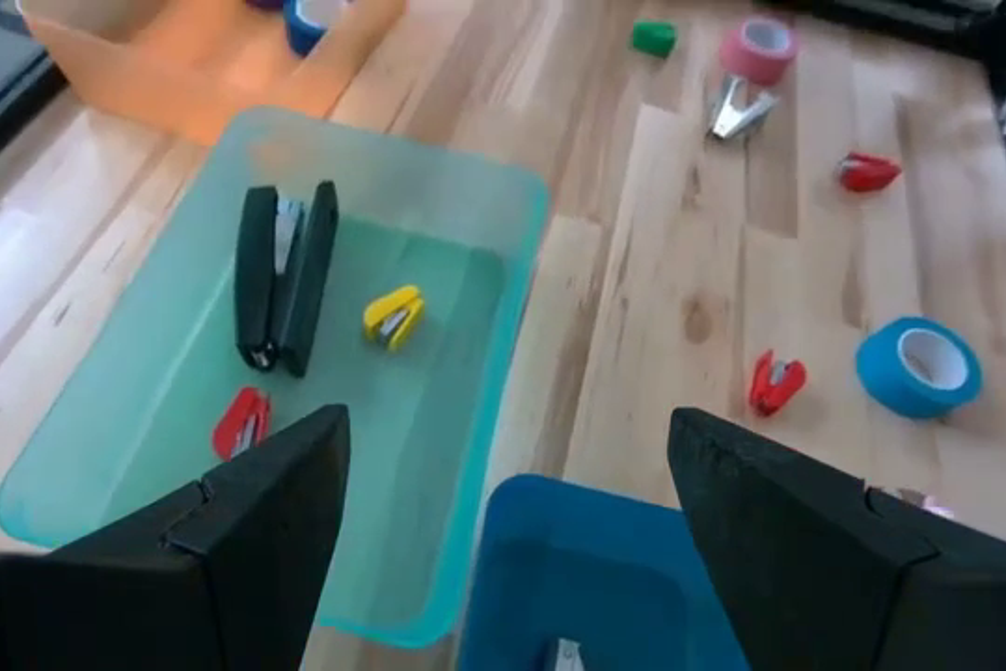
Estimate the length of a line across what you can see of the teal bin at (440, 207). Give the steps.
Actual size ~ 19.6 cm
Edges: (113, 310), (497, 418)
Apparent size = sqrt((497 - 113)**2 + (418 - 310)**2) = 399 px
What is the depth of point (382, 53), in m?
0.496
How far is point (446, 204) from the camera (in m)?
0.390
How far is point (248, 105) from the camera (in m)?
0.377
